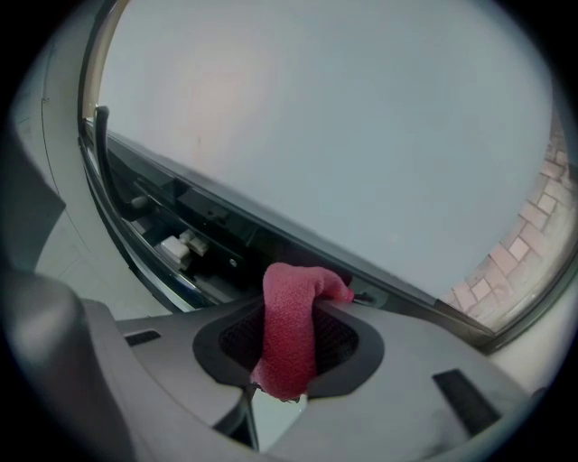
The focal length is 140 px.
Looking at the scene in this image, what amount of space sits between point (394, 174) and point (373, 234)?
5.3cm

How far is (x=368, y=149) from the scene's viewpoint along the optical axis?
8.5 centimetres

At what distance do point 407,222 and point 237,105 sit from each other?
0.173 meters

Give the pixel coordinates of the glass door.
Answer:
[343,118]

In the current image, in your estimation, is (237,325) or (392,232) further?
(392,232)

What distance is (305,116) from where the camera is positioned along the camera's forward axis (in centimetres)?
8.3

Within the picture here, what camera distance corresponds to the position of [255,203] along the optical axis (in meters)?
0.116

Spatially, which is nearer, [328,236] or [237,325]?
[237,325]

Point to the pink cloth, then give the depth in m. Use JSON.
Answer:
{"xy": [290, 347], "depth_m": 0.075}

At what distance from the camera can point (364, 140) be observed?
8.2 centimetres

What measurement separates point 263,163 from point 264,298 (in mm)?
101

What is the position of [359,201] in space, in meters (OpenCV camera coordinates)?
(0.057, -0.021, 0.102)

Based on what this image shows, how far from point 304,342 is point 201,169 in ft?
0.552

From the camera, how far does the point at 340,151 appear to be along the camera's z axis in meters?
0.089

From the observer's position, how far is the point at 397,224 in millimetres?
103

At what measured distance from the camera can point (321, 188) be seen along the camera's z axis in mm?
104

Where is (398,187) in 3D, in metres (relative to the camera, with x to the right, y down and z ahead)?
(0.088, -0.033, 0.091)

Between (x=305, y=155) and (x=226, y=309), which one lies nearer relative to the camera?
(x=226, y=309)

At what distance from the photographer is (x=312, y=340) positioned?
0.080 meters
